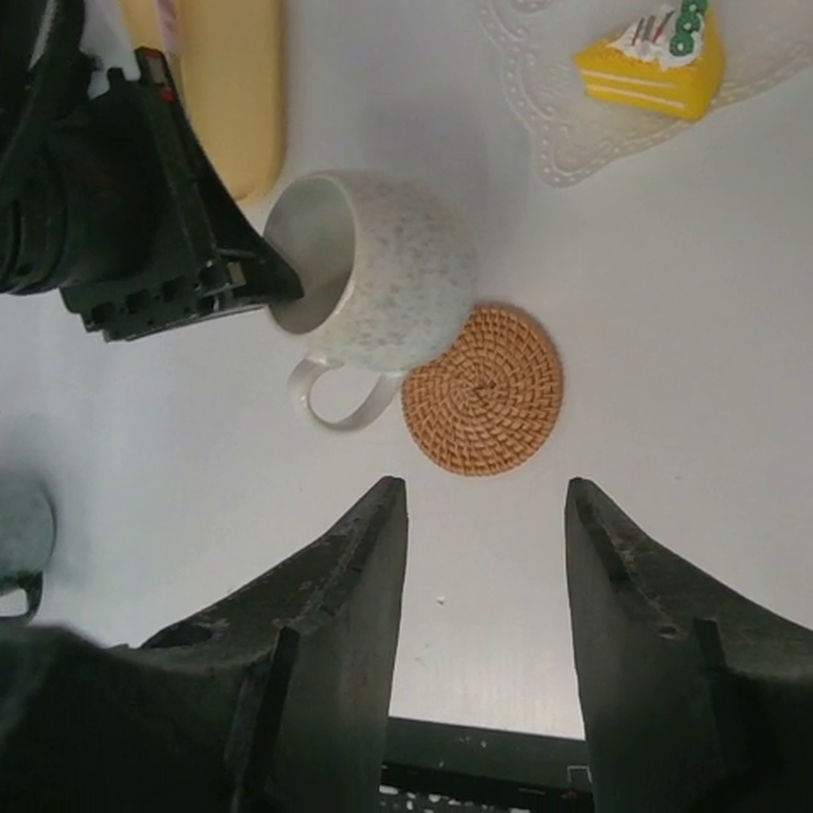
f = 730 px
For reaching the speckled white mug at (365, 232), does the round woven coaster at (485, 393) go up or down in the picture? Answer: up
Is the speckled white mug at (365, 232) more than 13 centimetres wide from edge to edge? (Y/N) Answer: N
